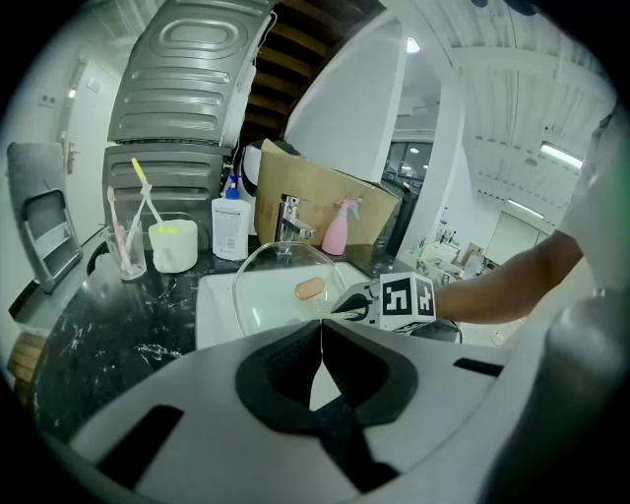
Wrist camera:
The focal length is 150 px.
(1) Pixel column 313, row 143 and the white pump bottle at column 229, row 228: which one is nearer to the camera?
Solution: The white pump bottle at column 229, row 228
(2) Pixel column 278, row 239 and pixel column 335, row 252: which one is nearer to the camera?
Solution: Pixel column 278, row 239
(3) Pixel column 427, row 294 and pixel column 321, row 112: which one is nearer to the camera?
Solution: Pixel column 427, row 294
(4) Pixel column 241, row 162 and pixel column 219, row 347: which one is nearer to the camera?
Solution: Pixel column 219, row 347
